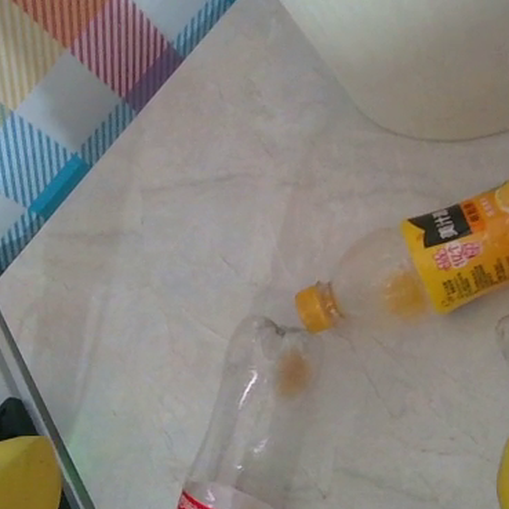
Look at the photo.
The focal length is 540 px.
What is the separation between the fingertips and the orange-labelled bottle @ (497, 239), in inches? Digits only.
9.6
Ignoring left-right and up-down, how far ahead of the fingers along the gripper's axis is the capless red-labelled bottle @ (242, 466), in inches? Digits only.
7.7
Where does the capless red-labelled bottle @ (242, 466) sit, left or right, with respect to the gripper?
left
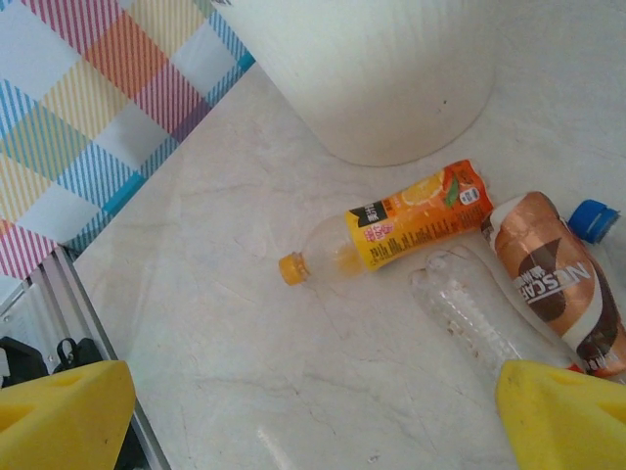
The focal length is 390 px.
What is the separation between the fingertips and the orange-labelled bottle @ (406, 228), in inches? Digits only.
10.3
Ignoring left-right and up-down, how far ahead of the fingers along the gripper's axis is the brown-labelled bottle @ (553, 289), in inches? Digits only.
6.2
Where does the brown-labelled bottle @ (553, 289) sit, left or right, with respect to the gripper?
right
